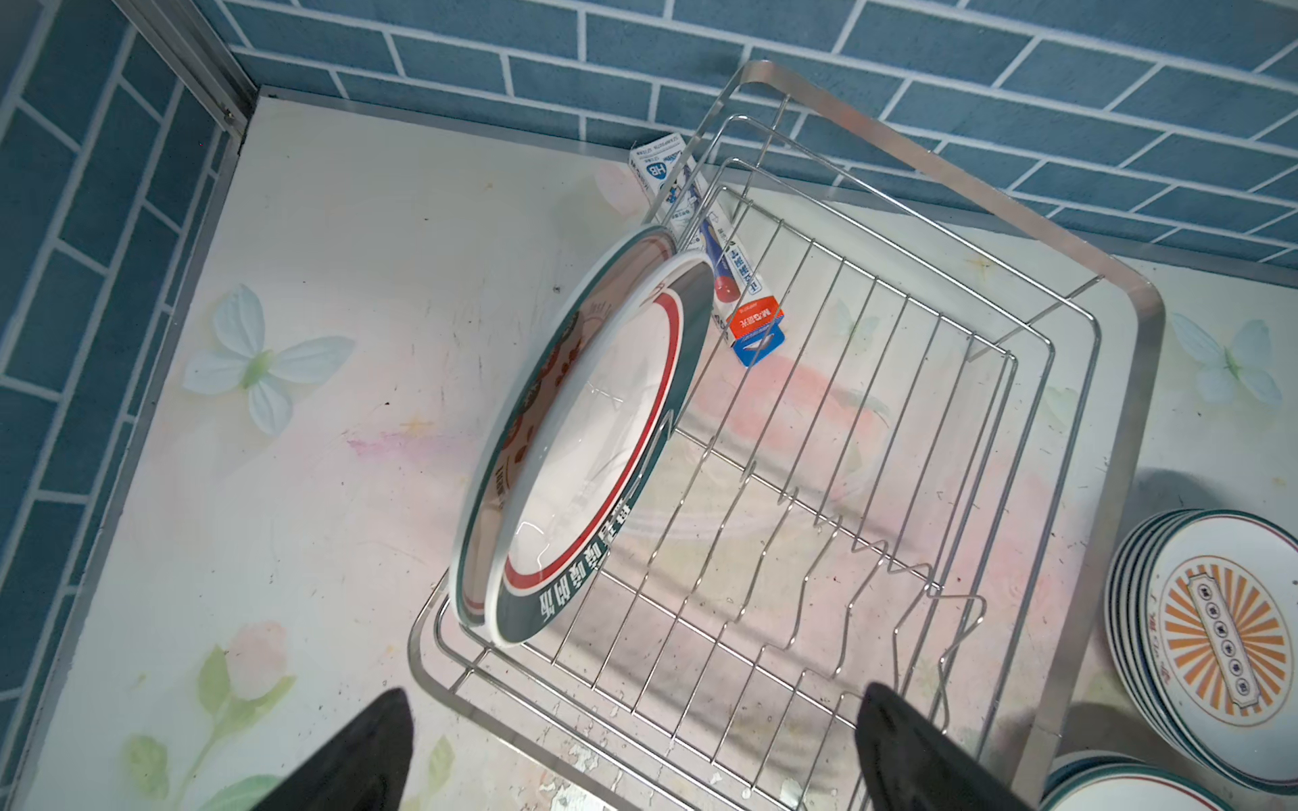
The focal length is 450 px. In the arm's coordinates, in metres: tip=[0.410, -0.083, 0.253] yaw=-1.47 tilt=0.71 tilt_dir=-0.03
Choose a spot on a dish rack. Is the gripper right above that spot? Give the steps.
Dish rack: at (840, 545)
Spot straight below the gripper: (588, 602)
Error right in the picture ~ 0.195 m
Error up in the picture ~ 0.038 m
Picture right, in the arm's axes = (cos(yaw), sin(yaw)) = (cos(-1.47), sin(-1.47)) = (0.101, -0.995)
Picture up, in the arm's axes = (-sin(yaw), cos(yaw)) = (0.995, 0.101)
Move = error right * picture right + error up * picture up = 0.195 * (0.101, -0.995) + 0.038 * (0.995, 0.101) = (0.058, -0.190) m
New position = tip + move = (0.410, -0.083) + (0.058, -0.190) = (0.468, -0.273) m
Distance to move = sqrt(0.058**2 + (-0.190)**2) = 0.199 m
Lined up (within 0.02 m)? 0.199 >= 0.02, so no
